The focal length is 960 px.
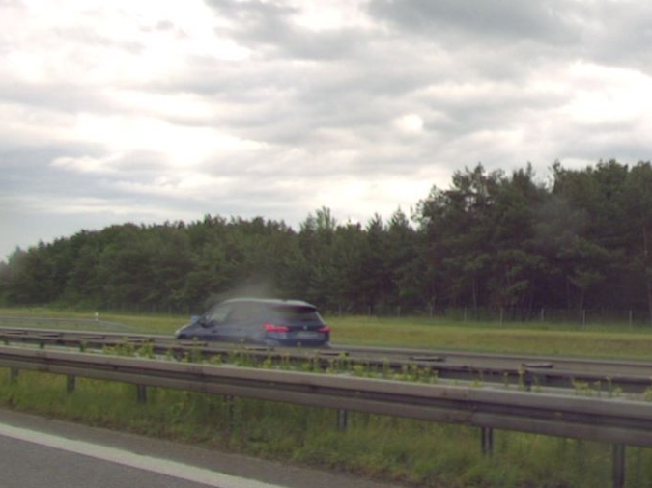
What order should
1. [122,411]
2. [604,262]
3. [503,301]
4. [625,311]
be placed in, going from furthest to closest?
1. [625,311]
2. [503,301]
3. [604,262]
4. [122,411]

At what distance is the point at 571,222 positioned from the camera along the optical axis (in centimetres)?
6150

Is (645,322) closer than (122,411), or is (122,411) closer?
(122,411)

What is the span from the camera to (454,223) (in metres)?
69.8

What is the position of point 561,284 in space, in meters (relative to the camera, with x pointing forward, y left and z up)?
(63.06, -15.87, -2.58)

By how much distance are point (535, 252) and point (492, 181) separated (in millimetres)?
7944

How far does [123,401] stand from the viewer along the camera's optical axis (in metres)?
13.2

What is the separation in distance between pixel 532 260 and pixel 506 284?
437cm

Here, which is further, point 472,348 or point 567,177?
point 567,177

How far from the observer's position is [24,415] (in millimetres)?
12398

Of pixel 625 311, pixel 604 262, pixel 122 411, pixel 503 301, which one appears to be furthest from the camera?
pixel 625 311

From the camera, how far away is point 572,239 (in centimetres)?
6120

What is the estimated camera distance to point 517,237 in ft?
222

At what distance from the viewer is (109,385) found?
48.2 ft

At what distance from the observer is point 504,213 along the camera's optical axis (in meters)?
66.1

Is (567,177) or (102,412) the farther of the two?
(567,177)

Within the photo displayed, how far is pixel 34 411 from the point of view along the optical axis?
1273 cm

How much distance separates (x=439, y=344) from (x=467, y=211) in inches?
2463

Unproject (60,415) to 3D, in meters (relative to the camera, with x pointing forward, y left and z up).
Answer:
(12.19, 3.06, -1.99)

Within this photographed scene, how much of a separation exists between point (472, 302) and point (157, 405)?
200ft

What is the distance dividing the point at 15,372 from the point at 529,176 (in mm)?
56560

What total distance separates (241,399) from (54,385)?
5841 mm

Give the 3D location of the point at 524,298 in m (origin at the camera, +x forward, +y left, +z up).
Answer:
(66.97, -14.08, -3.77)
